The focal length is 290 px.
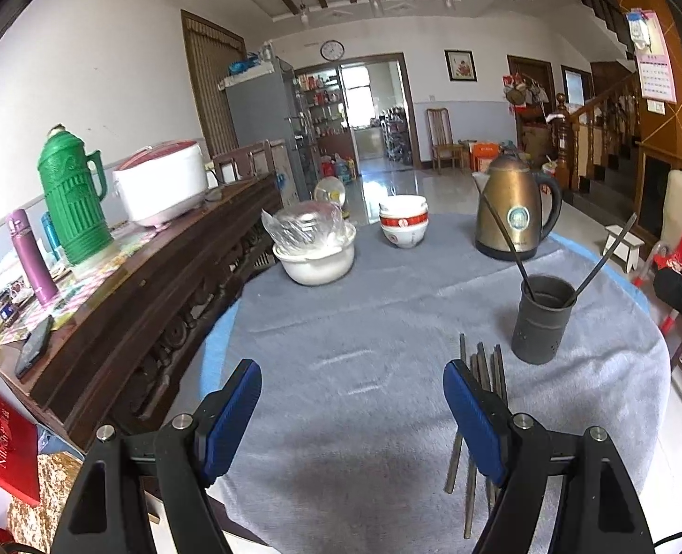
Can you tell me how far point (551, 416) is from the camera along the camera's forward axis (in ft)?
0.796

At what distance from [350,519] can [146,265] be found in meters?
0.446

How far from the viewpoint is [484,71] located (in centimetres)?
334.2

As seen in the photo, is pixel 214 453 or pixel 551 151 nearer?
pixel 214 453

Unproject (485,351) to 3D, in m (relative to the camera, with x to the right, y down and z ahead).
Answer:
(0.205, 0.105, 0.362)

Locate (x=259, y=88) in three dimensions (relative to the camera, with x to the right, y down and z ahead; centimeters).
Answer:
(-83.5, -191.2, 238.0)

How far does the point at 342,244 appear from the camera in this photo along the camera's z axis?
563 mm

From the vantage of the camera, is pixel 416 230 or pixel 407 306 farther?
pixel 416 230

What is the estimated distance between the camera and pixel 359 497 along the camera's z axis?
227 millimetres

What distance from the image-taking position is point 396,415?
31.3 cm

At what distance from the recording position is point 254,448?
0.969 feet

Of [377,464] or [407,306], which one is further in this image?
[407,306]

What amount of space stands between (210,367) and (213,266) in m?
0.240

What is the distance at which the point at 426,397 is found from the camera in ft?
1.063

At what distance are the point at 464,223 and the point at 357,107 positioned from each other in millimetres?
4321

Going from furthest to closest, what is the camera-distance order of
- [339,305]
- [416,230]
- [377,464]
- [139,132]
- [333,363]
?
[139,132], [416,230], [339,305], [333,363], [377,464]

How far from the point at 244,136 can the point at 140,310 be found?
2.835 metres

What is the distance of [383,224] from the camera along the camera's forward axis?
0.664 metres

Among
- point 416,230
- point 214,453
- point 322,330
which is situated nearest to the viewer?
point 214,453

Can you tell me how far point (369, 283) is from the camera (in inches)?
22.78

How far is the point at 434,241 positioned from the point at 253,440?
59.2 centimetres

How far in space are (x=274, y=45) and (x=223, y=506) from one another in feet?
17.095

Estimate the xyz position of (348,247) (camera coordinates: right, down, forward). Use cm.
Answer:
(1.5, -6.0, 58.6)
